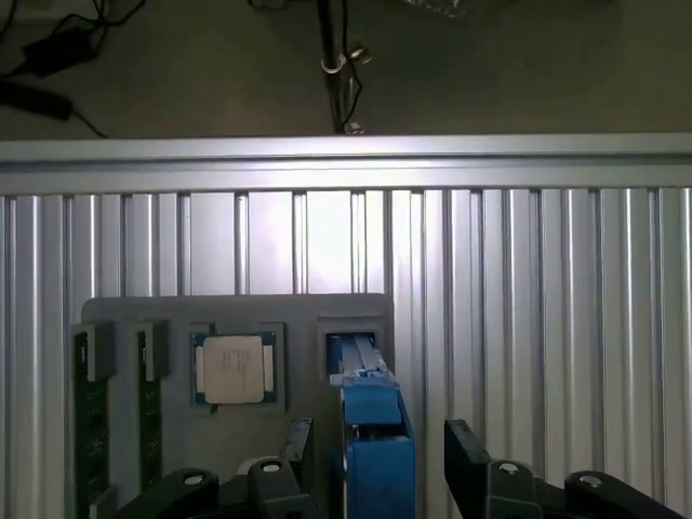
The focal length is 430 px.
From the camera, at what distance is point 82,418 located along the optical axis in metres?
0.259

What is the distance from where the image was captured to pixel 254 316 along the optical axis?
279 mm

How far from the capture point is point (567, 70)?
1.134 meters

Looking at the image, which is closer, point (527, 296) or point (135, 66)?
point (527, 296)

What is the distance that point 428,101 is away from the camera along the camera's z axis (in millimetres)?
1124

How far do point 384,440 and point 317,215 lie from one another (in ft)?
0.606

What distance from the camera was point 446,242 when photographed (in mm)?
286

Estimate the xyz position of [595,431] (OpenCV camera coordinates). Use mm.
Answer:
(168, 112, 282)

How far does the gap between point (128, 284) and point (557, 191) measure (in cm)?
29.8

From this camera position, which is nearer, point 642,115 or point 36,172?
point 36,172

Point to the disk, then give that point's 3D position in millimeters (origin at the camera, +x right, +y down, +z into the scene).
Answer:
[377, 454], at (10, 56, 124)

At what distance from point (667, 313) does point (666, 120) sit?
1.136m

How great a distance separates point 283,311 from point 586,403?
212 mm

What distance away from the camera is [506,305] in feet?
0.935

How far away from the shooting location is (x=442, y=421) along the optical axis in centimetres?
28.2

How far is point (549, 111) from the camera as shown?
1127 mm

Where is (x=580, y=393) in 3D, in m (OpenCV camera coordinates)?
(0.158, 0.086, 0.283)

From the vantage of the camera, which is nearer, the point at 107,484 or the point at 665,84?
the point at 107,484
